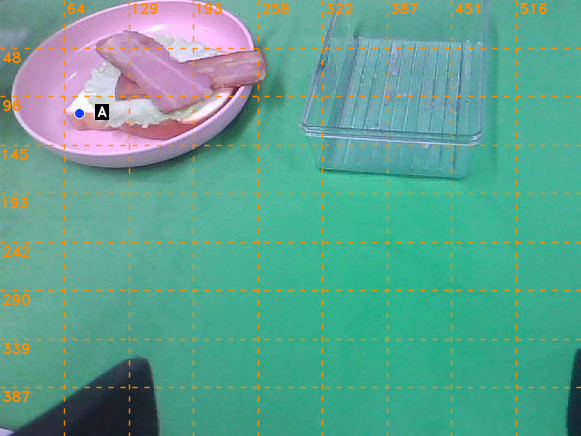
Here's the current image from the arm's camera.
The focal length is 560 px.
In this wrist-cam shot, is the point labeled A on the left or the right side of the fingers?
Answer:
left
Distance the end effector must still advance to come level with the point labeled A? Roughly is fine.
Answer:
14 inches
